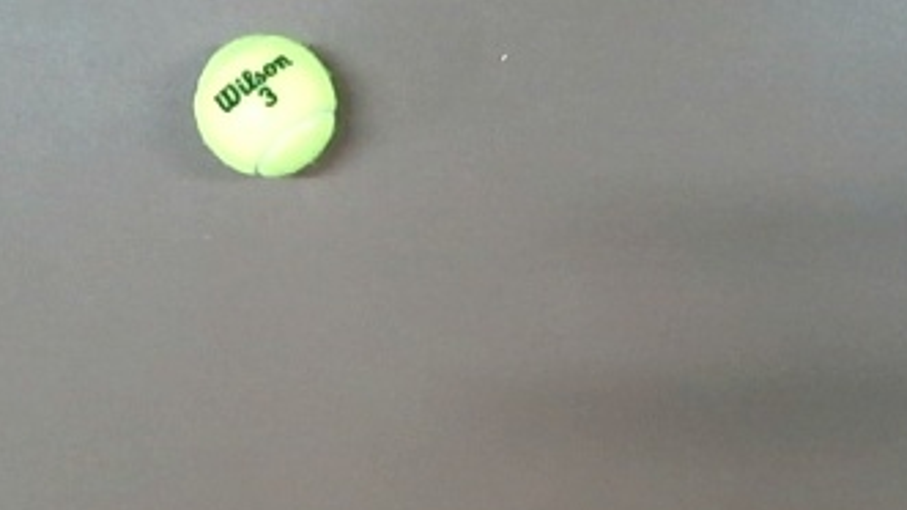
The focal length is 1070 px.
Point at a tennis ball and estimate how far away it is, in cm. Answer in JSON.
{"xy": [267, 100], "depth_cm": 49.6}
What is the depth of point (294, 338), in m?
0.584
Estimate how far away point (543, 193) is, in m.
0.567
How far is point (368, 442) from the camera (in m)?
0.597
